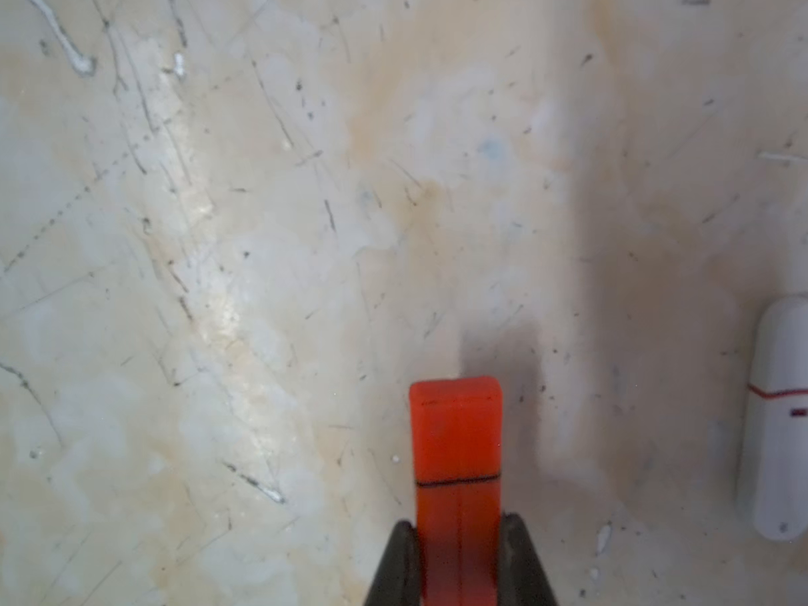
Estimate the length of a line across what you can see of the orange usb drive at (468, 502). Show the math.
True size ~ 1.6 cm
Edges: (417, 505), (499, 501)
Apparent size = sqrt((499 - 417)**2 + (505 - 501)**2) = 82 px
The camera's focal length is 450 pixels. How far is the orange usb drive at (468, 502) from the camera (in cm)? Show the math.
Distance = focal length * true size / apparent size = 450 * 1.6 / 82 = 8.8 cm
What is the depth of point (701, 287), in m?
0.11
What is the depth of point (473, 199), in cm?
10.4
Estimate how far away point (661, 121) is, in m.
0.10
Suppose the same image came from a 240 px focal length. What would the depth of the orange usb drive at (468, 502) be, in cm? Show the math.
Distance = focal length * true size / apparent size = 240 * 1.6 / 82 = 4.7 cm
